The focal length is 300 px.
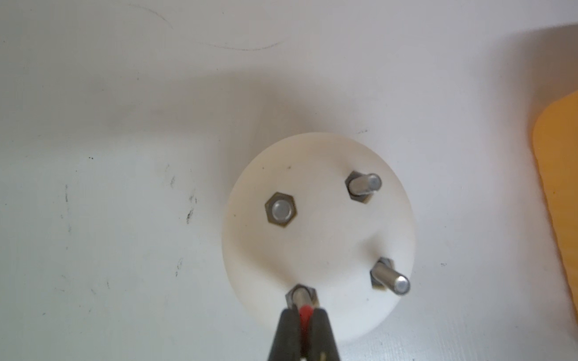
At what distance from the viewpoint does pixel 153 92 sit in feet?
0.830

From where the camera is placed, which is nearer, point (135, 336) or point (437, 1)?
point (135, 336)

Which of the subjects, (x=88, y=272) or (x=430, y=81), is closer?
(x=88, y=272)

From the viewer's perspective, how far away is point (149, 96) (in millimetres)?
253

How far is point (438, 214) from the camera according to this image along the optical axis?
0.839 ft

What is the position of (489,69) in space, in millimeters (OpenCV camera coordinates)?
(193, -100, 267)

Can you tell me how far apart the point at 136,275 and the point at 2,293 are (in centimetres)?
9.5

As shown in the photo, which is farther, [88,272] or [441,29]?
[441,29]

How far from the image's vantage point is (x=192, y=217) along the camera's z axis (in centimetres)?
24.7

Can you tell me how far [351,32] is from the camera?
264 mm

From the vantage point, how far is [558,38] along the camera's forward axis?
10.70 inches

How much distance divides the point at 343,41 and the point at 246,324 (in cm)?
24.2

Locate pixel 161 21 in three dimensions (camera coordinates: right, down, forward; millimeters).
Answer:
(-112, -132, 258)

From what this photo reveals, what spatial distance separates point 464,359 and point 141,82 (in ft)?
1.141

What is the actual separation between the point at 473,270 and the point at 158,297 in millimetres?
262

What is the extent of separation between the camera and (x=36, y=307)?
23.9cm

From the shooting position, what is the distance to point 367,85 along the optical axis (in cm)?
26.1

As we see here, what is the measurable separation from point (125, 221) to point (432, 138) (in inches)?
10.56

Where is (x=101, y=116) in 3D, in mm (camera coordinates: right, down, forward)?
(-155, -50, 250)

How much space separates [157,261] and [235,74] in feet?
0.516

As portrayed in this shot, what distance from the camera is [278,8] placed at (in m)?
0.263
